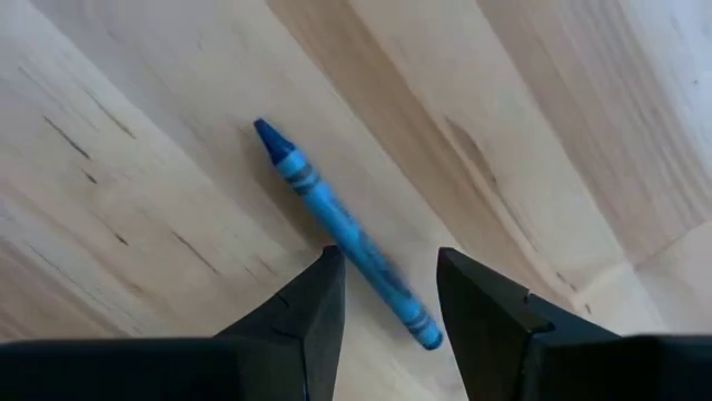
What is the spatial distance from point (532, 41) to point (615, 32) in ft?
0.08

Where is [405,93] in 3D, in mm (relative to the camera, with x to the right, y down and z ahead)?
(12, -31, 103)

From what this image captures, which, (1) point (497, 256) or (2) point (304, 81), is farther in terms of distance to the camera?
(1) point (497, 256)

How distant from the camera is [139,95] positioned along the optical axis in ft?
0.31

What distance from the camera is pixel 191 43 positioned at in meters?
0.09

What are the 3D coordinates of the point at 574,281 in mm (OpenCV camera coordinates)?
(77, 30, 131)

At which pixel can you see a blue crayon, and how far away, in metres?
[346,236], 0.109 metres

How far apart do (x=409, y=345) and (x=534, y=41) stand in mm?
108

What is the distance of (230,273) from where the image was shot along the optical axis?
0.12 meters

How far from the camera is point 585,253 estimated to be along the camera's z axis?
0.417 ft

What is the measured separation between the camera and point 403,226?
116 millimetres

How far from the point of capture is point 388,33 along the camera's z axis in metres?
0.10

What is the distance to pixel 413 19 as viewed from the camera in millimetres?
97

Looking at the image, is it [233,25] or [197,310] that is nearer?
[233,25]

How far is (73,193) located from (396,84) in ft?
0.32

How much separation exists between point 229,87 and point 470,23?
0.223ft

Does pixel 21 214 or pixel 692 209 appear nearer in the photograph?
pixel 21 214

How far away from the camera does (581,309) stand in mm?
135
